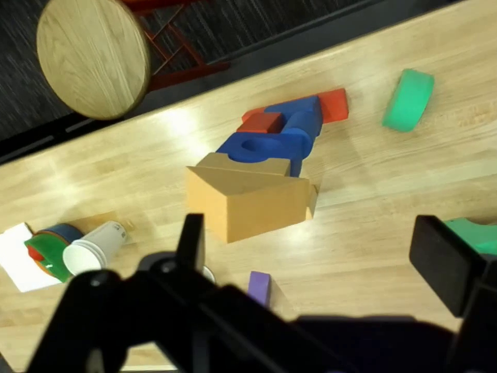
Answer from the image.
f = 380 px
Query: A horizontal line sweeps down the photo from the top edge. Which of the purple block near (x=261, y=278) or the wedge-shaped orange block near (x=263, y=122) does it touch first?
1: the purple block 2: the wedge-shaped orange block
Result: 2
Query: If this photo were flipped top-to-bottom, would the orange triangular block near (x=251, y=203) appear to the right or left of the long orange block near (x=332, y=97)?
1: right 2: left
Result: 2
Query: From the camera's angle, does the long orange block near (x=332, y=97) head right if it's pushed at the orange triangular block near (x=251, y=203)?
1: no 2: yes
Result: 1
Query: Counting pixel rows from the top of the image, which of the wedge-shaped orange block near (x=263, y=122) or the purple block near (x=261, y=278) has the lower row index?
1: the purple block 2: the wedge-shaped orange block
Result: 2
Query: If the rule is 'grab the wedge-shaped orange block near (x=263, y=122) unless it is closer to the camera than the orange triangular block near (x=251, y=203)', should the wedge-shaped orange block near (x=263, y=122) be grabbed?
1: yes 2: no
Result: 1
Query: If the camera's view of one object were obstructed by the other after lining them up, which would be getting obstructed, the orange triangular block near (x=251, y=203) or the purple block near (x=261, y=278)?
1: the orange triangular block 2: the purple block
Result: 2
